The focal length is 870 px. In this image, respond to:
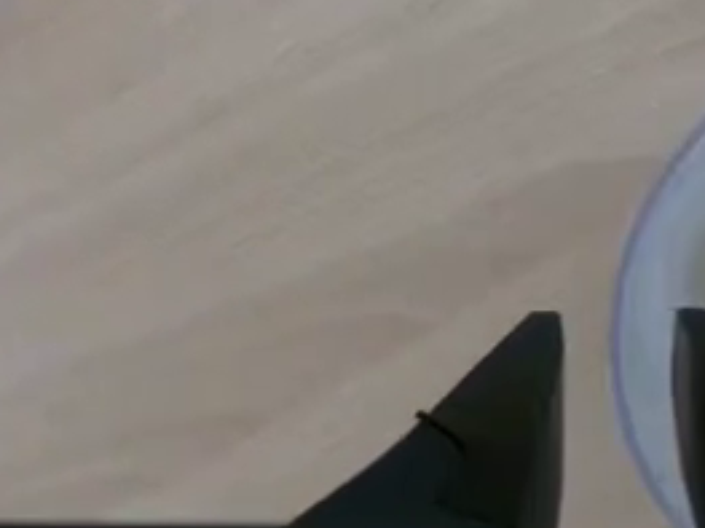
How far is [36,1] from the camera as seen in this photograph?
8.43 inches

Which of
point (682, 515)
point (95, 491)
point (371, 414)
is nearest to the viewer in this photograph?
point (682, 515)

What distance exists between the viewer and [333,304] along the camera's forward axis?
0.647 ft

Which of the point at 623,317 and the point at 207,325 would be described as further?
the point at 207,325

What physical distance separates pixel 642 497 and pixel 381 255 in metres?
0.076

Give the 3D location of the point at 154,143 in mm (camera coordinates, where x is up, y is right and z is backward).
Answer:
(28, -44, -208)

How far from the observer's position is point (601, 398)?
180 millimetres

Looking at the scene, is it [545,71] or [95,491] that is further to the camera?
[95,491]

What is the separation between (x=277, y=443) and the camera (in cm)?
20.3

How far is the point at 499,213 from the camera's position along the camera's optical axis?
0.605ft

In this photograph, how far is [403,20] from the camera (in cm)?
18.8

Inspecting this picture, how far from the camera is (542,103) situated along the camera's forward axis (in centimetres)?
18.0

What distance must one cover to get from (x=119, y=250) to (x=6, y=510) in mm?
67

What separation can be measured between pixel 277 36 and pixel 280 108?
0.053 ft

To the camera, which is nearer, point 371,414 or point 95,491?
point 371,414

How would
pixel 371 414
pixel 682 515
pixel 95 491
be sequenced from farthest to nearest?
pixel 95 491, pixel 371 414, pixel 682 515

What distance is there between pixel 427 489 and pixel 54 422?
173 mm

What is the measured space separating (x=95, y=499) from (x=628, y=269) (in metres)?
0.133

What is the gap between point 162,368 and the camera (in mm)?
210

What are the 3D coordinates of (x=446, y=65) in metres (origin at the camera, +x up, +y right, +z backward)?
(0.043, 0.021, -0.186)

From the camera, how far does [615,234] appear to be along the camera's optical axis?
0.177 meters

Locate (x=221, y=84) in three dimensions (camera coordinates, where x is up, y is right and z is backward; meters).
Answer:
(0.041, -0.029, -0.202)

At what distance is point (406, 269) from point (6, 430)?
102 millimetres
